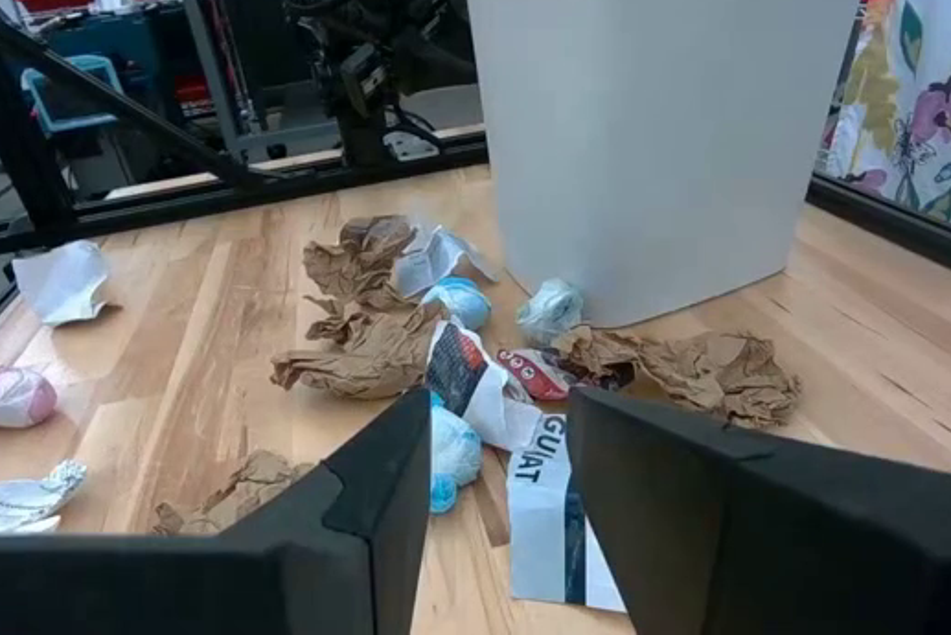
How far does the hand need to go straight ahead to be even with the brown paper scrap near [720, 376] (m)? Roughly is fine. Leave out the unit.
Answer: 0.18
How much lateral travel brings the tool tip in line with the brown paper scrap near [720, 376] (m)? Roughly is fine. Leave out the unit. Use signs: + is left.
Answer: -0.14
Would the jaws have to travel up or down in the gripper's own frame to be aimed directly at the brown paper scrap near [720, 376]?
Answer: down
